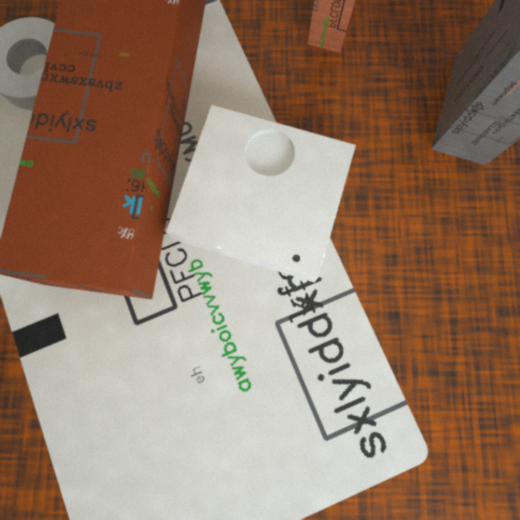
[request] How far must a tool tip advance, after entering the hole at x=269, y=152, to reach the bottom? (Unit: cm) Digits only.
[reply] 0.6
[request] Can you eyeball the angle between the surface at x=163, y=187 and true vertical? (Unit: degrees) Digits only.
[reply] 0
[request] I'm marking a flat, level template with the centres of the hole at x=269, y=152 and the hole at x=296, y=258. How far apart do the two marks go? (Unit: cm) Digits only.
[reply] 8.1
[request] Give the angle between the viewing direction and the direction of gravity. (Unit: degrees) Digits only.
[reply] 11
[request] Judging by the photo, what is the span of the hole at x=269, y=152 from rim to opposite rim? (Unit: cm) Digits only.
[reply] 3.7
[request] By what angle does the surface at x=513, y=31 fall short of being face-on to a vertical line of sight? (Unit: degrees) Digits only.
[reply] 90
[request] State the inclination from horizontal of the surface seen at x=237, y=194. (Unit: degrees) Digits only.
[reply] 0
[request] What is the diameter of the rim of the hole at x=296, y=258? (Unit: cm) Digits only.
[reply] 0.6
